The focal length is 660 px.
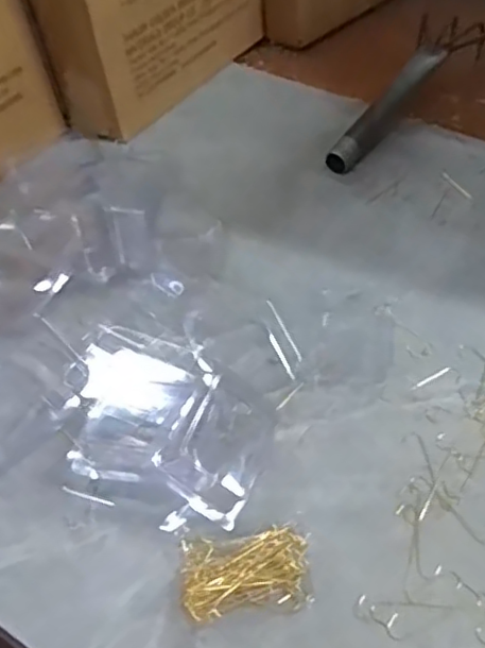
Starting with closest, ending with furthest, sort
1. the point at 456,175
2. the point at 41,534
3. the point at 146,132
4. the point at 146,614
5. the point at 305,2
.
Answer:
the point at 146,614 → the point at 41,534 → the point at 456,175 → the point at 146,132 → the point at 305,2

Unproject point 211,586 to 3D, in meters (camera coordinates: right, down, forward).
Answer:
(-0.017, 0.147, 0.361)

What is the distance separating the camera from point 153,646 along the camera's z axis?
35.9 cm

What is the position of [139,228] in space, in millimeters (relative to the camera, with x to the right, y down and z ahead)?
(-77, -72, 539)

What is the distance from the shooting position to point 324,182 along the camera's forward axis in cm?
65.0

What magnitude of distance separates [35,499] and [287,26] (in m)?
0.67

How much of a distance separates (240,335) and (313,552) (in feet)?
0.63

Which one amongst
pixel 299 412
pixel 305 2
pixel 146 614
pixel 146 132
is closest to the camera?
pixel 146 614

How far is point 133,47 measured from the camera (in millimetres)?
698

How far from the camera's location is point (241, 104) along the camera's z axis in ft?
2.38

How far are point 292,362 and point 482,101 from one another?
18.34 inches

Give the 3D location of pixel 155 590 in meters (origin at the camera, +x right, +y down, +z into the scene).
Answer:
(-0.050, 0.155, 0.381)

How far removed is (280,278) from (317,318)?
51 mm

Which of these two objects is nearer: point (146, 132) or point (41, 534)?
point (41, 534)

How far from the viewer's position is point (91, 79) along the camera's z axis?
701 millimetres

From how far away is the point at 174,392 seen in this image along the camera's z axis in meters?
0.47

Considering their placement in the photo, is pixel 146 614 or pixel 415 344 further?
pixel 415 344

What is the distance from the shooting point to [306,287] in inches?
21.37

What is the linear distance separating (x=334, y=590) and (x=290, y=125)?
1.582 feet

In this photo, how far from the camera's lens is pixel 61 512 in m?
0.42

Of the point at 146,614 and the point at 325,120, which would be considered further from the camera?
the point at 325,120

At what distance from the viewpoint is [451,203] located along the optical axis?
62.7 centimetres

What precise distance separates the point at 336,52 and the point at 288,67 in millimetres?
73
